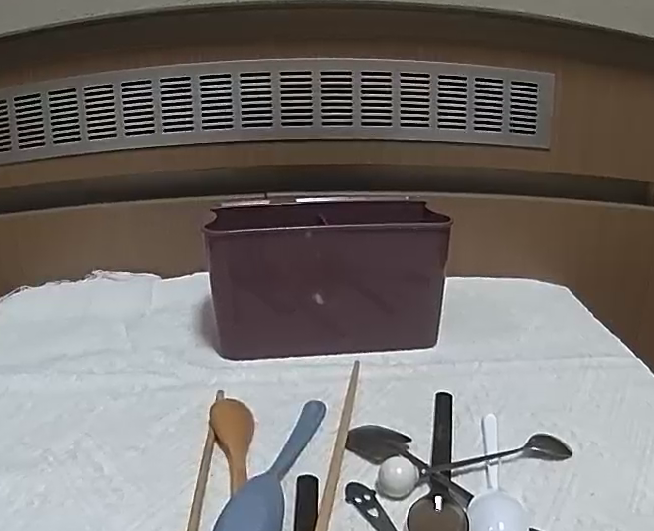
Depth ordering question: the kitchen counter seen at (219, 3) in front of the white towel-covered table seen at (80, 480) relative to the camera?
no
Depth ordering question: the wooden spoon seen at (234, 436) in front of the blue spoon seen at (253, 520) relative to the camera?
no
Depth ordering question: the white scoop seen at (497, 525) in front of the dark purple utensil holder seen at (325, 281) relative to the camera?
yes
